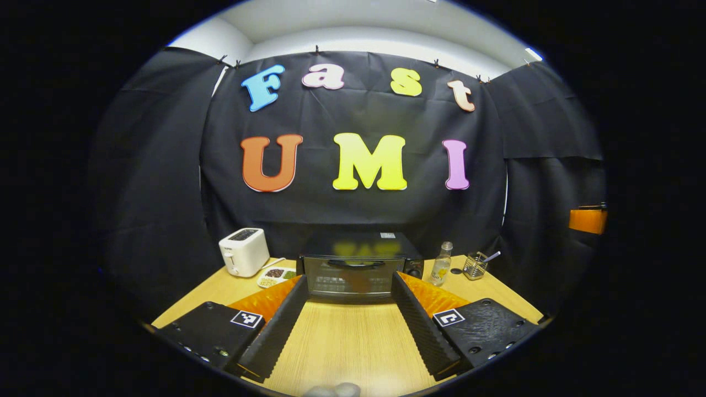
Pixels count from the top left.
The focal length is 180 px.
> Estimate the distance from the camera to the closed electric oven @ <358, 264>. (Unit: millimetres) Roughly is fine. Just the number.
377
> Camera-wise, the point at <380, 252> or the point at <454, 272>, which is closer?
point at <380, 252>
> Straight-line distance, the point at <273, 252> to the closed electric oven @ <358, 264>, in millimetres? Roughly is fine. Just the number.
508
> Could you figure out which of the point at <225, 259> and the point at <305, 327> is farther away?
point at <225, 259>
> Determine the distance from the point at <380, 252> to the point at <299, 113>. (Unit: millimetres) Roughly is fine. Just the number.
730
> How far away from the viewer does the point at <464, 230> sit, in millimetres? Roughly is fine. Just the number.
745
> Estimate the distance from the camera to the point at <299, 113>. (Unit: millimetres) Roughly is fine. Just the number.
689
